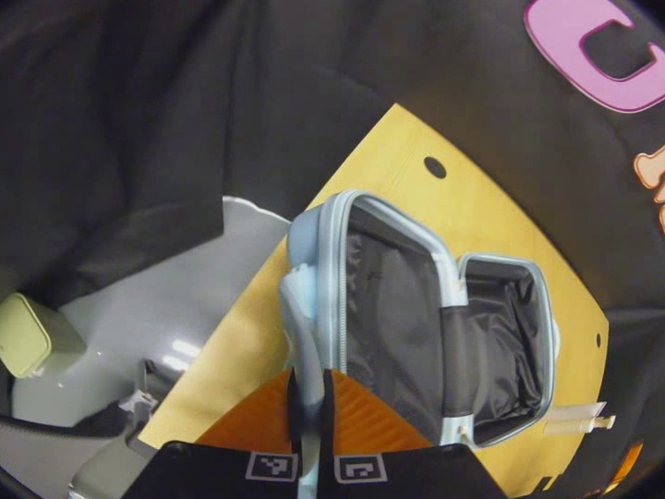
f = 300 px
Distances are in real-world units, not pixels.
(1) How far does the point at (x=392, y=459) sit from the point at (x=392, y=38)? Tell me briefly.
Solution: Around 0.655 meters.
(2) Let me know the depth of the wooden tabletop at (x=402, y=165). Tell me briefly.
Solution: 0.498 meters from the camera.
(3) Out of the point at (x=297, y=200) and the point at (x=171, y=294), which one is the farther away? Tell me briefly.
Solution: The point at (x=297, y=200) is more distant.
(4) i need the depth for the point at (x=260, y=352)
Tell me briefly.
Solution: The point at (x=260, y=352) sits about 0.269 meters away.
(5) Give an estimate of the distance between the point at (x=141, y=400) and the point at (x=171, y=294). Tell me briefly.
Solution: It comes to 0.507 meters.
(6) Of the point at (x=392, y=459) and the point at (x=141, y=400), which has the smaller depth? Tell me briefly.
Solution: It's the point at (x=392, y=459).
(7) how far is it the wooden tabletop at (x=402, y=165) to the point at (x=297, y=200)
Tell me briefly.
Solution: About 0.564 meters.
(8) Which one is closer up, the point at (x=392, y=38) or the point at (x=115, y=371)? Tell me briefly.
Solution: It looks like the point at (x=392, y=38) is nearer.
